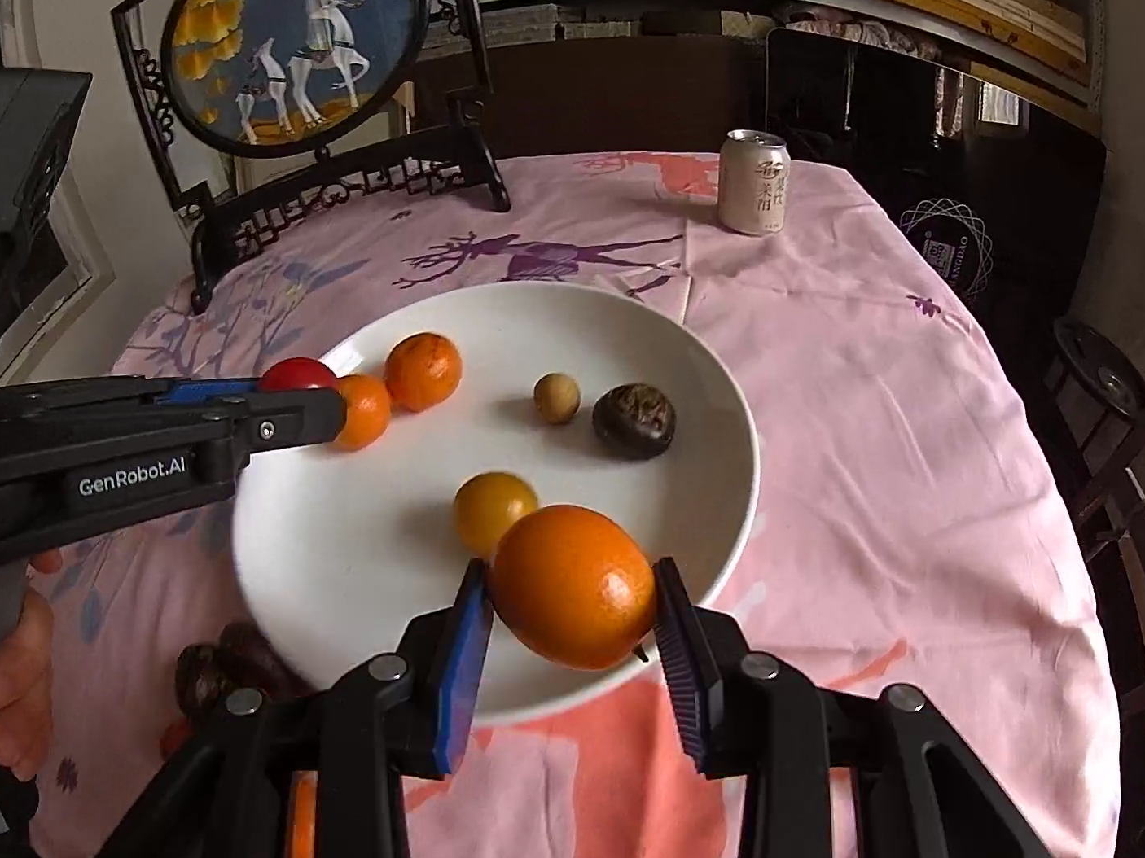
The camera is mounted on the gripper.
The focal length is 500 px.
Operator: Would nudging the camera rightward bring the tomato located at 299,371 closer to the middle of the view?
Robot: No.
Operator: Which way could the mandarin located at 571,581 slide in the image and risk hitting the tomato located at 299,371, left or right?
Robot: Left.
